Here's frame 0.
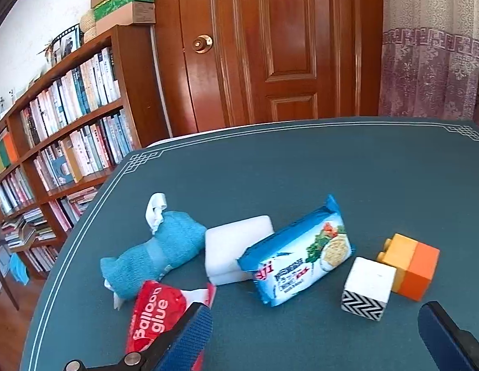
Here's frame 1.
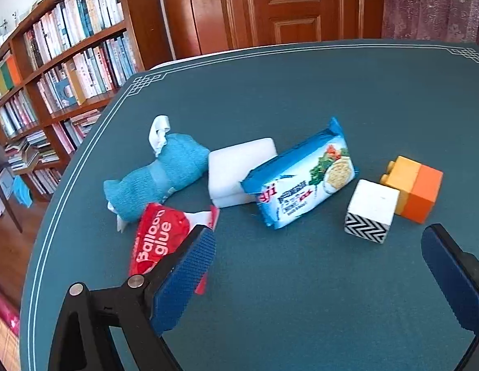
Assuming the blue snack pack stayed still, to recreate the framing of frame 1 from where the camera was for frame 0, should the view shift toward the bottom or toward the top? toward the bottom
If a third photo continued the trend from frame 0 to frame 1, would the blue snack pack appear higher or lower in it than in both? higher
